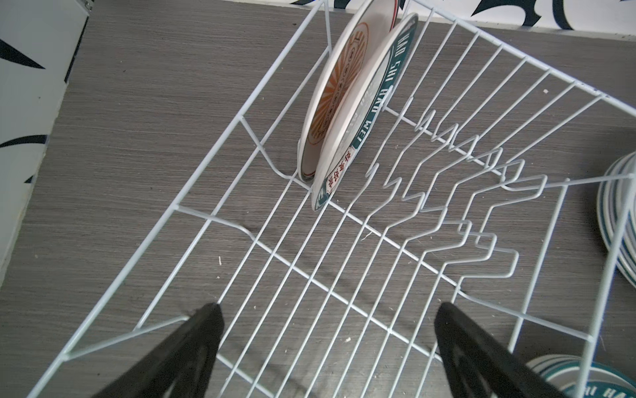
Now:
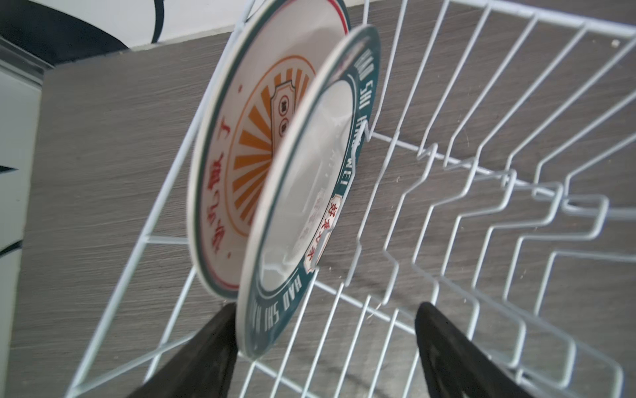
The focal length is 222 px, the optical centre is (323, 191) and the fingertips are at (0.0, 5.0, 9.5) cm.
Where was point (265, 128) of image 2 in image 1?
[339, 64]
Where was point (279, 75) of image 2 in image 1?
[358, 32]
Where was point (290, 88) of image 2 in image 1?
[357, 44]
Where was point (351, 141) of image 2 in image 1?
[372, 107]
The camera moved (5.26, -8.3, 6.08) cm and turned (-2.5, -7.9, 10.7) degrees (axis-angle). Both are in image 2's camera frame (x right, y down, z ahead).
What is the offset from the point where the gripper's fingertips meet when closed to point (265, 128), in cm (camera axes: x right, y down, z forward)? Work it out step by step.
In image 1: (339, 64)
Lens distortion: small, but non-square pixels can throw off triangulation
Depth ≈ 10.2 cm
Right of the camera ≈ -2.7 cm
Down from the camera ≈ -2.7 cm
From the fingertips = (right, down, depth) - fingertips = (-2.7, -2.7, 10.2) - (0.0, 5.0, 9.5) = (-2.7, -7.7, 0.7) cm
Would closing now pinch that exact spot? no
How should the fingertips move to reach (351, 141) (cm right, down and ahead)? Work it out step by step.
In image 1: (372, 107)
Lens distortion: small
With the camera's turn undone = (372, 107) rotated by (2.5, 7.9, -10.7) degrees = (388, 81)
Shift in y = 81 - 141 = -60 px
Pixels from centre = 81 - 191 = -110 px
Depth = (focal length * move down - pixels from centre * move ahead) / shift = (222 * (-8.3) - (-110) * 6.08) / (-60) = (-1842.6 - (-668.8)) / (-60) = -1173.8 / (-60) = 19.6 cm
Right of the camera ≈ 2.4 cm
Down from the camera ≈ -4.1 cm
From the fingertips = (right, down, depth) - fingertips = (2.4, -4.1, 19.6) - (0.0, 5.0, 9.5) = (2.4, -9.1, 10.1) cm
Would closing now pinch that exact spot? no
